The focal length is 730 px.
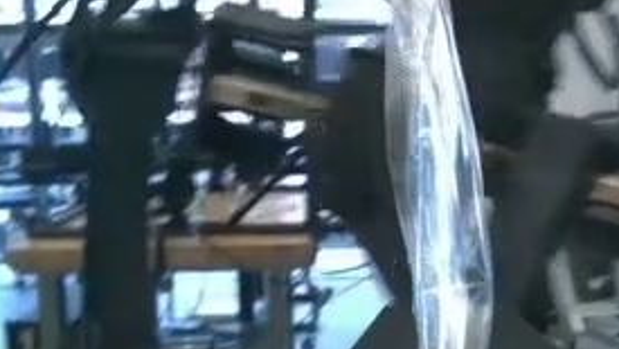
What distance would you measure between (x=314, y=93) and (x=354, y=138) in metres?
0.027

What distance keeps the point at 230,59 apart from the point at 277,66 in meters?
0.016

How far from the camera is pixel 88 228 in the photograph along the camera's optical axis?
22.17 inches

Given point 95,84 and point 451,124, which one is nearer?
point 451,124

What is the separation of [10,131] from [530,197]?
439.0 cm

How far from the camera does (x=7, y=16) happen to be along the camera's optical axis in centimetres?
446.9

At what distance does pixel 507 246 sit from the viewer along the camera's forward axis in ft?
0.740

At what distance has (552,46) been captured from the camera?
25.6 cm

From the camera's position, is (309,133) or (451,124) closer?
(451,124)

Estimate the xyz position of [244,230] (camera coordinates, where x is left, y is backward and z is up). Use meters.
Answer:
(0.169, -1.978, -0.153)

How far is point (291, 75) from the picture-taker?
0.833 feet

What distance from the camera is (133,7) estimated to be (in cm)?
51.4

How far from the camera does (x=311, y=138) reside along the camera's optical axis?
0.823 ft

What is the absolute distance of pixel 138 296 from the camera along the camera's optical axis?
58.6 cm

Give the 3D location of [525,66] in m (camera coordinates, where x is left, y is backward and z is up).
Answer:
(-0.076, -0.251, 0.038)

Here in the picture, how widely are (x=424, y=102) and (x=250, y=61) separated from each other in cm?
15.8
